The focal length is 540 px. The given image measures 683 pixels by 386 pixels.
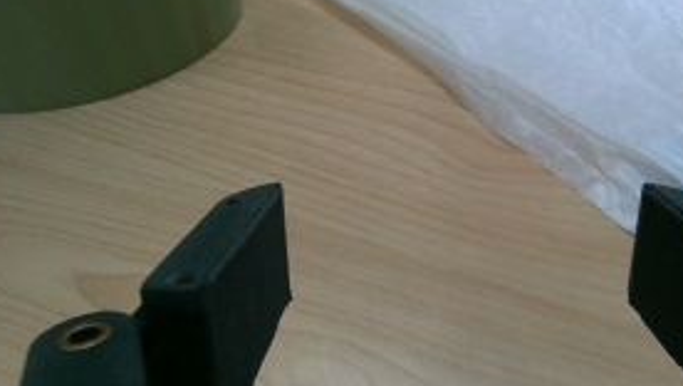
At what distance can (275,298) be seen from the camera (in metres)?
0.099

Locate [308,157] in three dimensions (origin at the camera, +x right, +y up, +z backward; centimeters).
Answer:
(-1.2, 1.4, -21.1)

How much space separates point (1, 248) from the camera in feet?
0.631

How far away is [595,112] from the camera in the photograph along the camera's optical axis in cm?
21.4

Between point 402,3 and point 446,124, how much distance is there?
0.110 m

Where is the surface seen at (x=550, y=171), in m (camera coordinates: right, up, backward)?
(0.078, 0.008, -0.194)

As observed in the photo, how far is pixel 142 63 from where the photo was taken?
251 millimetres

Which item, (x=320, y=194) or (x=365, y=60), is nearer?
(x=320, y=194)

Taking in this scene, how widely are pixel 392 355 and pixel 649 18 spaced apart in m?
0.235

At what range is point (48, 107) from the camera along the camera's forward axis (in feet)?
0.813

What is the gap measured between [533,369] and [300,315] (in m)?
0.067

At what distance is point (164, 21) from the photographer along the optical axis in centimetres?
24.8

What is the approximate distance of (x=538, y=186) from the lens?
18.9 cm

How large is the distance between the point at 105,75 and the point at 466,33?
16.9 centimetres

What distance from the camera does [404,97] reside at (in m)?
0.234

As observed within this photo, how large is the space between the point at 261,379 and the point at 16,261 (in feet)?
0.315

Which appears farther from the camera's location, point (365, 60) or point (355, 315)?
point (365, 60)

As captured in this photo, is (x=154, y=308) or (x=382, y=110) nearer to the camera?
(x=154, y=308)

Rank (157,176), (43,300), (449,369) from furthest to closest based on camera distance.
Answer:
1. (157,176)
2. (43,300)
3. (449,369)

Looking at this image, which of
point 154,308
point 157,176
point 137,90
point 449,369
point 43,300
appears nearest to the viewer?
point 154,308

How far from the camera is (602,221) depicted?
0.174 meters

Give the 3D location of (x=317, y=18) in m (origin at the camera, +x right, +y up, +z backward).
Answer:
(-0.012, 0.094, -0.292)

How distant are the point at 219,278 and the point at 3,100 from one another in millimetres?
218
